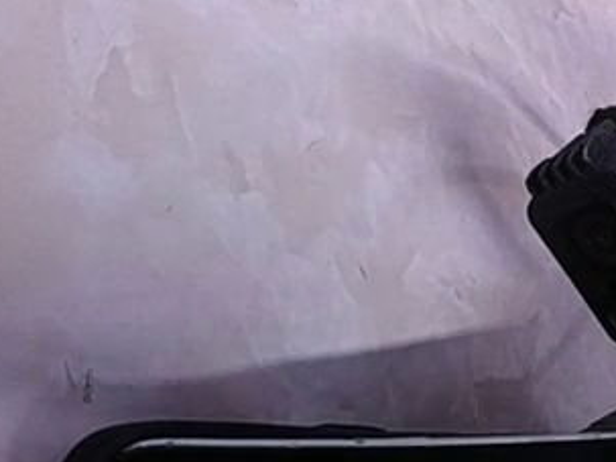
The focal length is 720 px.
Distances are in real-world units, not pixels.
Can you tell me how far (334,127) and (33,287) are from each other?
8.6cm

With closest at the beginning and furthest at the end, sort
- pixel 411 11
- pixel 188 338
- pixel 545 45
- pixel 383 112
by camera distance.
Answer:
pixel 188 338, pixel 383 112, pixel 411 11, pixel 545 45

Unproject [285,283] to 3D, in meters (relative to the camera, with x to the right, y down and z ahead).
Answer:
(-0.005, 0.011, 0.149)

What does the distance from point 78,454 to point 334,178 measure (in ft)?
0.293

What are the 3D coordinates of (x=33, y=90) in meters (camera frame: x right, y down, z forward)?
(-0.049, -0.025, 0.120)

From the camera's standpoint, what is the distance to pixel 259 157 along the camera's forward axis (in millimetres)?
153

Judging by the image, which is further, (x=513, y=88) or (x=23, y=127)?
(x=513, y=88)

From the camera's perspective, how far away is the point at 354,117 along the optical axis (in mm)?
179

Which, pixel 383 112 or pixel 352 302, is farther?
pixel 383 112

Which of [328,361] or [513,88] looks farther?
[513,88]

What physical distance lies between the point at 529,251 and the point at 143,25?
142mm

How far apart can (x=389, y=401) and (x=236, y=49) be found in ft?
0.285

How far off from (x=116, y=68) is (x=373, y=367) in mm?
85

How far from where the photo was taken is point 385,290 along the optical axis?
0.170 metres

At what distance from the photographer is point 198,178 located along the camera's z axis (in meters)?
0.140

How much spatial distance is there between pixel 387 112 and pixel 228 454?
11.0 cm

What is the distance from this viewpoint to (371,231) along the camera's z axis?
17.2 cm

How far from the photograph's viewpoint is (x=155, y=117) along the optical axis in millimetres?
137

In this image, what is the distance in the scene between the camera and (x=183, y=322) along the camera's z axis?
0.426ft

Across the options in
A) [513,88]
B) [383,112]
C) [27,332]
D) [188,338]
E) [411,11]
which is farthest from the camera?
[513,88]

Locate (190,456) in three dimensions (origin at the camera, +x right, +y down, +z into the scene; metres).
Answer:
(-0.018, 0.034, 0.103)

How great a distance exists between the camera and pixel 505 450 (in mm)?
130

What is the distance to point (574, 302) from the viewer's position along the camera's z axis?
0.238 meters
